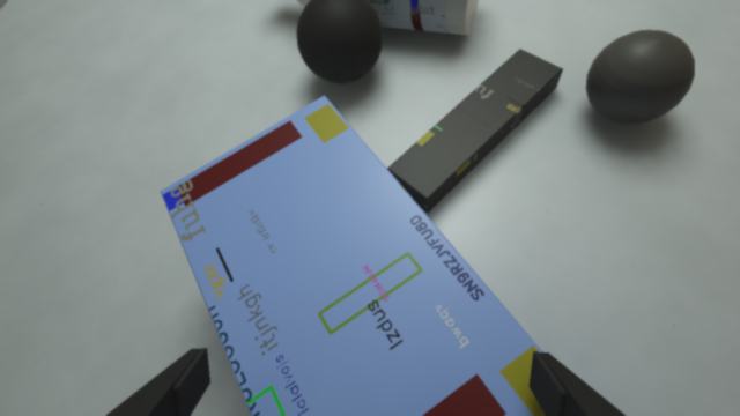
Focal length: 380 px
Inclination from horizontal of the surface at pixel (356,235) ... 0 degrees
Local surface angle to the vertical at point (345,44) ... 28 degrees
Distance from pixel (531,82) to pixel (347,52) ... 131mm
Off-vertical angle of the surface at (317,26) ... 52 degrees
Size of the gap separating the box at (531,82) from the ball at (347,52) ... 73mm
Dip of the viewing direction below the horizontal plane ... 60 degrees
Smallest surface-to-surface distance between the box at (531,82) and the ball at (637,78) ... 17mm
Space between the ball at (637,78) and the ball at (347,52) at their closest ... 145mm
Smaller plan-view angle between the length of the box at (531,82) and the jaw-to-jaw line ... 44 degrees
